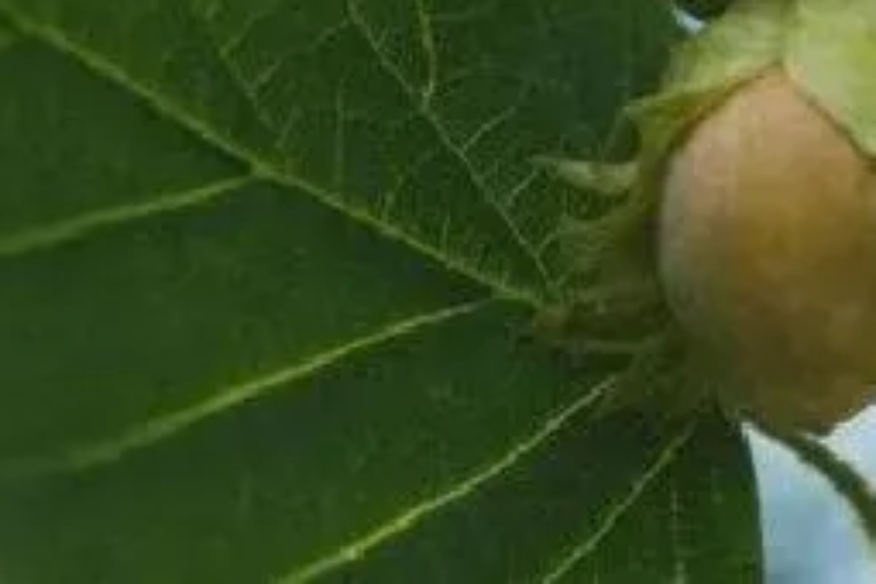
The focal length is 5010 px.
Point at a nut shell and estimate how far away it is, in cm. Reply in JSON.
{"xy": [802, 255], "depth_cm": 27.0}
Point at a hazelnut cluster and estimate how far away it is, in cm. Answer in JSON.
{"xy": [791, 8], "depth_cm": 28.1}
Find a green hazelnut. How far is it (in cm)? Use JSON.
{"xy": [802, 211], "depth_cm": 27.1}
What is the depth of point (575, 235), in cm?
28.1
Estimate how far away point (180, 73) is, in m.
0.273
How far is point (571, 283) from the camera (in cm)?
28.4
